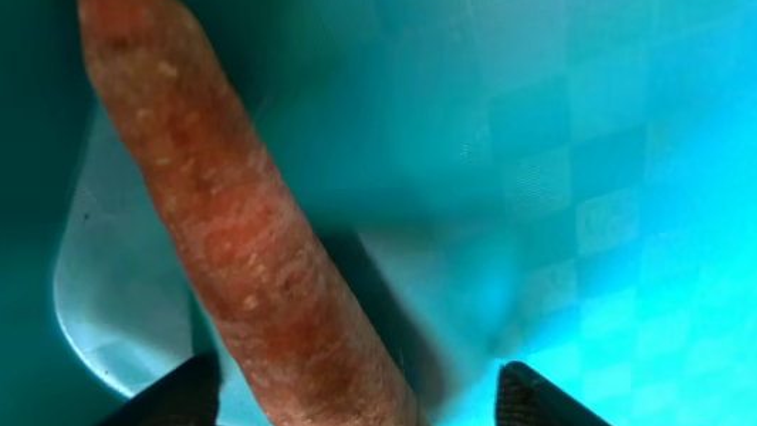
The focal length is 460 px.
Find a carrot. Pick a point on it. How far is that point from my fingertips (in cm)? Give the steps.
Where the fingertips would meet: at (354, 380), depth ≈ 9.5 cm
Carrot: at (334, 395), depth ≈ 7.1 cm
Forward = object depth − fingertip depth = 7.1 − 9.5 = -2.4 cm
Right of the fingertips ≈ -0.3 cm
Down from the fingertips ≈ -0.6 cm
Distance = √(forward² + right² + down²) = √((-2.4)² + (-0.3)² + (-0.6)²) = 2.5 cm
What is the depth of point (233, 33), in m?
0.062
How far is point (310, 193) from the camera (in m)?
0.076
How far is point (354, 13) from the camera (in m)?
0.062
